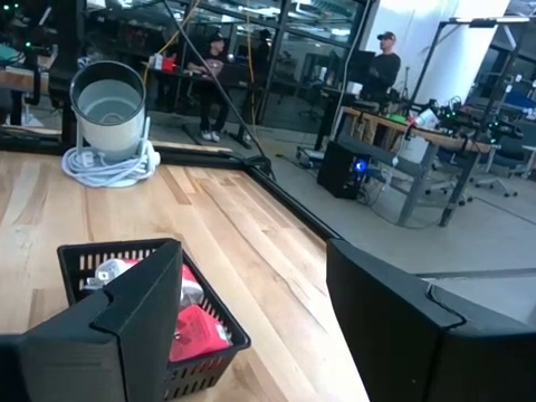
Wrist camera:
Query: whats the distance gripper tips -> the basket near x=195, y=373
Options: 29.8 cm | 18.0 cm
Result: 18.0 cm
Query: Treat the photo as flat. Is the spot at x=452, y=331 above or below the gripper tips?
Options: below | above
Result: below
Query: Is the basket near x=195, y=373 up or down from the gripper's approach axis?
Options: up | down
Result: down
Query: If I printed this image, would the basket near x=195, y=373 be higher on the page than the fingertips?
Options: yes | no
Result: no
